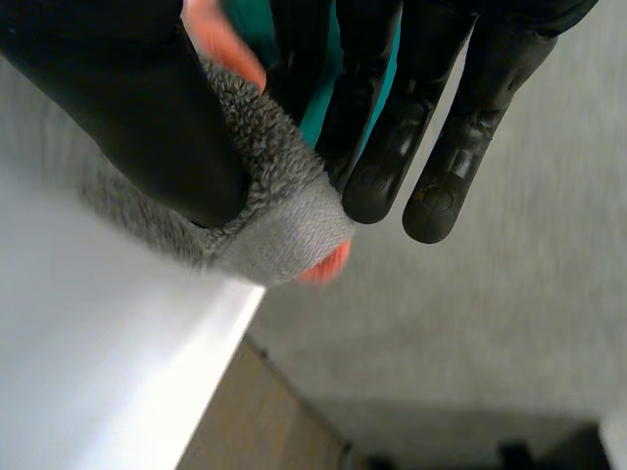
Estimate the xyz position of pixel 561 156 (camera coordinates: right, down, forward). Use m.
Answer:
(0.416, -0.125, 0.633)

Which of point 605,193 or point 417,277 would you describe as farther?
point 417,277

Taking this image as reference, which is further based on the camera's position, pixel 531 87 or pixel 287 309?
pixel 287 309

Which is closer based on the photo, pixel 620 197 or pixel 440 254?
pixel 620 197

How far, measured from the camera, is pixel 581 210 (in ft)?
2.211

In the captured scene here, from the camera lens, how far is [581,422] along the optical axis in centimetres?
98.2

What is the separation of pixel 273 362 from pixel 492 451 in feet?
2.338

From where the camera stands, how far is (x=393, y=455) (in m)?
1.316

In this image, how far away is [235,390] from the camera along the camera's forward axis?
1010mm

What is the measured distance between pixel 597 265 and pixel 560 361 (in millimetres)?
287

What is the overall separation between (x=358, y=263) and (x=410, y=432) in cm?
68.2

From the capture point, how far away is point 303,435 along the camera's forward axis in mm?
1192

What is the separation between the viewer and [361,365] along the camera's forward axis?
1.079 metres

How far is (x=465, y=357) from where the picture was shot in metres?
0.957

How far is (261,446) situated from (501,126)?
0.966 m

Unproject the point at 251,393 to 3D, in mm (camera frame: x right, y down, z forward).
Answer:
(-161, 443, 1055)

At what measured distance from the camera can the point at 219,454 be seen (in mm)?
920
